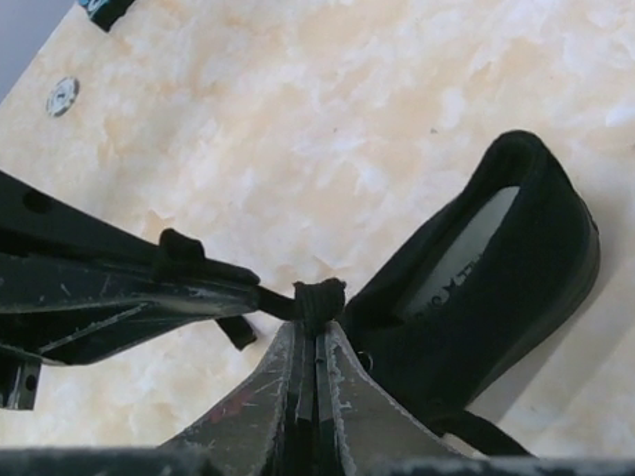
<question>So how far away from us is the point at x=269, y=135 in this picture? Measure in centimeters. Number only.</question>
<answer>38.5</answer>
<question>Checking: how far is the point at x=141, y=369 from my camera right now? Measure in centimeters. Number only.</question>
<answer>37.1</answer>
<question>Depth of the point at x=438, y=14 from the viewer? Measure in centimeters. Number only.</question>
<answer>34.5</answer>
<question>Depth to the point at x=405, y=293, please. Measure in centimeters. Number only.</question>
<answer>23.8</answer>
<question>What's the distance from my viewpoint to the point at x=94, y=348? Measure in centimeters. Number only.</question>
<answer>23.0</answer>
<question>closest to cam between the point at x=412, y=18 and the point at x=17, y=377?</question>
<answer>point at x=17, y=377</answer>
